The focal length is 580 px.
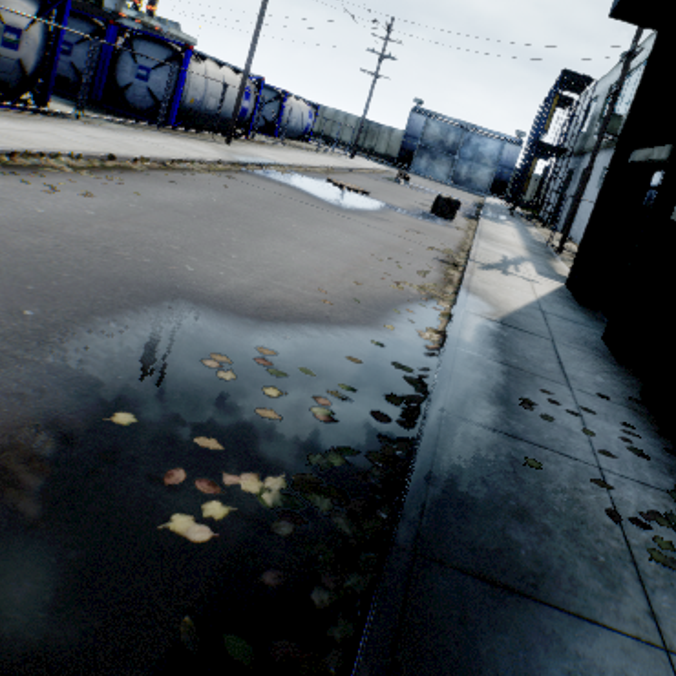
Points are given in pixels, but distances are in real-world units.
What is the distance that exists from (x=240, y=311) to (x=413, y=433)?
8.18 ft

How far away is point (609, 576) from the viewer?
11.3 ft

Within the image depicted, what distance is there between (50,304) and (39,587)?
3.12 metres

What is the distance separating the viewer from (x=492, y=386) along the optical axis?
228 inches

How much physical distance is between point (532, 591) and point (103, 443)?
2555 mm

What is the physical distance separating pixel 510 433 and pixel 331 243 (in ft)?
22.8

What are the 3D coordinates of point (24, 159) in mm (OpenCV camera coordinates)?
(-5122, -3011, 10151)

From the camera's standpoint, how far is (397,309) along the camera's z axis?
817 cm

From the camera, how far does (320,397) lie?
5051 mm

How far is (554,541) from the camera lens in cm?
363

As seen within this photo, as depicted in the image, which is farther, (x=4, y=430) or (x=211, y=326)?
(x=211, y=326)

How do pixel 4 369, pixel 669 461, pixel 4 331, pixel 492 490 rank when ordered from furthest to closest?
pixel 669 461
pixel 4 331
pixel 4 369
pixel 492 490

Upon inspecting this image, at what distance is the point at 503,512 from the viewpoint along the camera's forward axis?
379 cm

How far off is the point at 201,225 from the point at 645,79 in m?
9.80

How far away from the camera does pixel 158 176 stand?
41.3 ft

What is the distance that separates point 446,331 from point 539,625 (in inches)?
184

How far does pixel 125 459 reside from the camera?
371 centimetres

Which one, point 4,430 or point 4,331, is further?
point 4,331

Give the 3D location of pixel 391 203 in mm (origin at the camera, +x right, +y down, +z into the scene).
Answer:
(2053, -5075, 21455)

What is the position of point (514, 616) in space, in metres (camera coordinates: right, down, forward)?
(0.87, 1.33, 2.98)

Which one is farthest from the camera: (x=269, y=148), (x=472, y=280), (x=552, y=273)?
(x=269, y=148)

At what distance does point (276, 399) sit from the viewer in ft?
15.9

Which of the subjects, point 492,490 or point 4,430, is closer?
point 4,430
